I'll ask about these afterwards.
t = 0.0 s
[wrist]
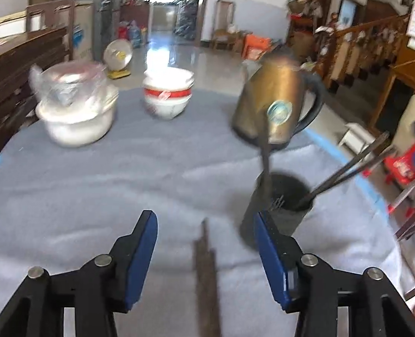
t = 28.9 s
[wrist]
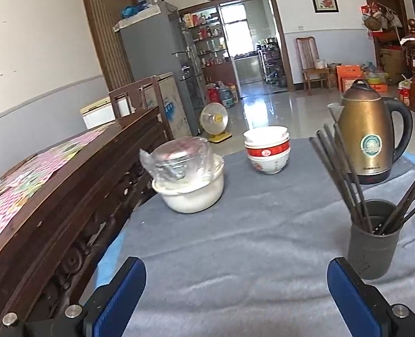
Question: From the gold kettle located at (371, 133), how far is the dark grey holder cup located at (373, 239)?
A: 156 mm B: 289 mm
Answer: B

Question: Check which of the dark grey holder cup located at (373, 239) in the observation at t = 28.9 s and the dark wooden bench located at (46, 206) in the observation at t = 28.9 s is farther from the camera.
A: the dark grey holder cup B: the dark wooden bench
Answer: B

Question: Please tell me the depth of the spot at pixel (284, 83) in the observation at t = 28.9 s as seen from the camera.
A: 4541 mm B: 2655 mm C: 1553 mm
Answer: A

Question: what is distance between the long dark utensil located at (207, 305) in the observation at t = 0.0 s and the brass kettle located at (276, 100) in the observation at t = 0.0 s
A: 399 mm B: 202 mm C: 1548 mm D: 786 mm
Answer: A

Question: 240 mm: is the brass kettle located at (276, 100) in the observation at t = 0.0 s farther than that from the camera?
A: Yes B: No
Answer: A

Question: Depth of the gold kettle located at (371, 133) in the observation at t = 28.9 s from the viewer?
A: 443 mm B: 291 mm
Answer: A

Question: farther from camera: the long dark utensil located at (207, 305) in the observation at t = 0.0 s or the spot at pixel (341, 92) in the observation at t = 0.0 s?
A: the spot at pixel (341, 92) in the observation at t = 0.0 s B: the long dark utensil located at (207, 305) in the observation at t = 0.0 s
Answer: A

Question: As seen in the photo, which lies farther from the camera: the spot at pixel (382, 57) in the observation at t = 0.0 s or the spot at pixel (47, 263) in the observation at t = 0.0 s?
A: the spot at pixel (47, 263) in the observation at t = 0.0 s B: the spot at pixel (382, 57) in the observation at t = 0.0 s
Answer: B

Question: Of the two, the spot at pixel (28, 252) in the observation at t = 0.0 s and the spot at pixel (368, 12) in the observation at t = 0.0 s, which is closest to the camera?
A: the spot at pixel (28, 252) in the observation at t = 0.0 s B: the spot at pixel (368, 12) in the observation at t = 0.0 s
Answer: A

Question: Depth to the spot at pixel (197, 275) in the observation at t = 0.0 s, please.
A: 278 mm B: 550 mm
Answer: A

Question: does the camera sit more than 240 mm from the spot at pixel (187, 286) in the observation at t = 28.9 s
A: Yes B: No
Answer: A

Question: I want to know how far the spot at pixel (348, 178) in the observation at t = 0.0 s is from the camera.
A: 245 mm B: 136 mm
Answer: A

